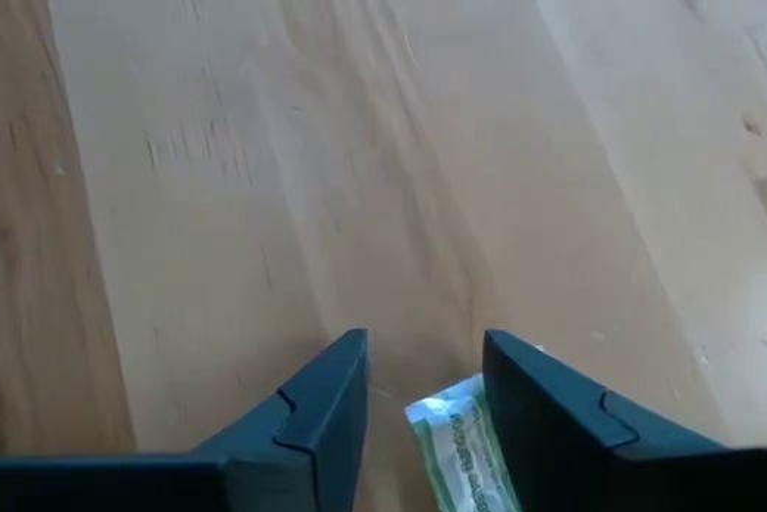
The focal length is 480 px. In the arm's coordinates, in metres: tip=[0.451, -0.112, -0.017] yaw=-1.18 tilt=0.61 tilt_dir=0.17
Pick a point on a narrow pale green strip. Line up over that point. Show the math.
Narrow pale green strip: pixel (459, 452)
Where the gripper would land: (434, 345)
Gap right in the image: about 0.003 m
Gap up in the image: about -0.022 m
Image right, in the arm's axes = (cos(yaw), sin(yaw)) = (cos(-1.18), sin(-1.18)) = (0.381, -0.925)
Image up, in the arm's axes = (-sin(yaw), cos(yaw)) = (0.925, 0.381)
Move = gap right * image right + gap up * image up = 0.003 * (0.381, -0.925) + (-0.022) * (0.925, 0.381) = (-0.019, -0.011) m
Goal = tip + move = (0.451, -0.112) + (-0.019, -0.011) = (0.432, -0.123) m
Distance to move = sqrt((-0.019)^2 + (-0.011)^2) = 0.022 m
Lined up already (within 0.02 m)? 0.022 >= 0.02, so no
